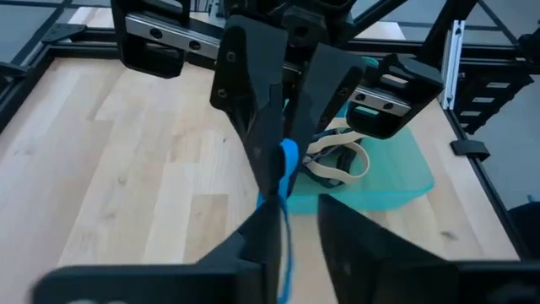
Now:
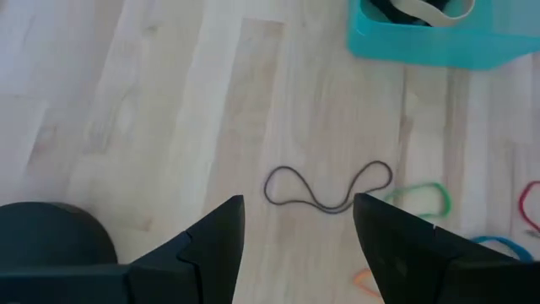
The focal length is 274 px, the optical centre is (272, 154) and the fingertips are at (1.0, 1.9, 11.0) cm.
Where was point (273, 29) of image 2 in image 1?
[219, 202]
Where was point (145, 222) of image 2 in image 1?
out of view
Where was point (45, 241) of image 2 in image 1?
out of view
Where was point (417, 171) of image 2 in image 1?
out of view
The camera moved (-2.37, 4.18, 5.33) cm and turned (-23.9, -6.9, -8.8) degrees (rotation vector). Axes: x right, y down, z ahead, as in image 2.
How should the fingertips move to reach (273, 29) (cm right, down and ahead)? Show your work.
In image 1: (219, 202)
Lens distortion: small
Without the rotation = (219, 202) rotated by (23.9, 6.9, 8.8) degrees = (254, 80)
Parallax in y = 80 - 29 = 51 px
Pixels from centre = 80 - 154 = -74 px
Depth = (focal length * move down - pixels from centre * move ahead) / parallax = (274 * 4.18 - (-74) * 5.33) / 51 = (1145.32 - (-394.42)) / 51 = 1539.74 / 51 = 30.2 cm
Right of the camera = (x - centre x) * depth / focal length = (273 - 272) * 30.2 / 274 = 0.1 cm
Down from the camera = (y - centre y) * depth / focal length = (29 - 154) * 30.2 / 274 = -13.8 cm
Offset = (right, down, depth) - fingertips = (0.1, -13.8, 30.2) - (1.0, 1.9, 11.0) = (-0.9, -15.7, 19.2) cm
Between the fingers? no
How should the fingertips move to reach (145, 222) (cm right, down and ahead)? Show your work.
In image 1: out of view, so can't triangulate
Depth by eye ~ 26.5 cm
Right of the camera = (x - centre x) * depth / focal length = (145 - 272) * 26.5 / 274 = -12.3 cm
Down from the camera = (y - centre y) * depth / focal length = (222 - 154) * 26.5 / 274 = 6.6 cm
Offset = (right, down, depth) - fingertips = (-12.3, 6.6, 26.5) - (1.0, 1.9, 11.0) = (-13.3, 4.7, 15.5) cm
Between the fingers? no
